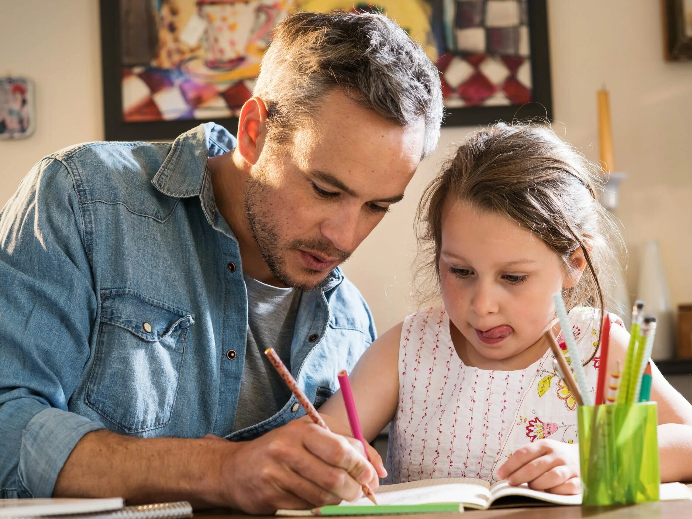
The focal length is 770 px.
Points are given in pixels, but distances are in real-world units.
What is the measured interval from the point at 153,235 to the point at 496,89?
5.42 ft

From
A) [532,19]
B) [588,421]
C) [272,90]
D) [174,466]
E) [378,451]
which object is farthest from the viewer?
[532,19]

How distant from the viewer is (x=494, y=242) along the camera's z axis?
112 centimetres

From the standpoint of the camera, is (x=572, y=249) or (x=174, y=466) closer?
(x=174, y=466)

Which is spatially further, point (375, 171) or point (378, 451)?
point (378, 451)

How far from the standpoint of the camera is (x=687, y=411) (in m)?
1.04

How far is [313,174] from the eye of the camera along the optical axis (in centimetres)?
116

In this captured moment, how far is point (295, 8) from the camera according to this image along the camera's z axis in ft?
8.39

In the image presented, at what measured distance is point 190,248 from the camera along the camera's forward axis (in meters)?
1.24

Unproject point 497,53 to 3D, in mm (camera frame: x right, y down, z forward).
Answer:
(504, -684, 2560)

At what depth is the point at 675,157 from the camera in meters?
2.54

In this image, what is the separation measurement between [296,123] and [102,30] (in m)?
1.71

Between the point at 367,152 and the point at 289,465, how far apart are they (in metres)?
0.52

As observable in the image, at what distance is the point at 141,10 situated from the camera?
2613mm

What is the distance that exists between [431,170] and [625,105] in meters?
0.68

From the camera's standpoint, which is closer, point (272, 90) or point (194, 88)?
point (272, 90)

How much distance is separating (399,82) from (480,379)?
1.58 ft

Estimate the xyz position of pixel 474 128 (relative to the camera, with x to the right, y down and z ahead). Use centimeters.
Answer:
(42, -43, 255)

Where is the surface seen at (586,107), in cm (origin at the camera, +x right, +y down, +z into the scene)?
(79, -50, 256)

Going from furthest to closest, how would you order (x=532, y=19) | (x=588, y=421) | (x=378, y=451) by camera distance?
(x=532, y=19), (x=378, y=451), (x=588, y=421)

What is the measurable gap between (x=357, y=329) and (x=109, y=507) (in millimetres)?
893

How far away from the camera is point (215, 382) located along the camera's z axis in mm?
1225

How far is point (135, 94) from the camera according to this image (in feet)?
8.57
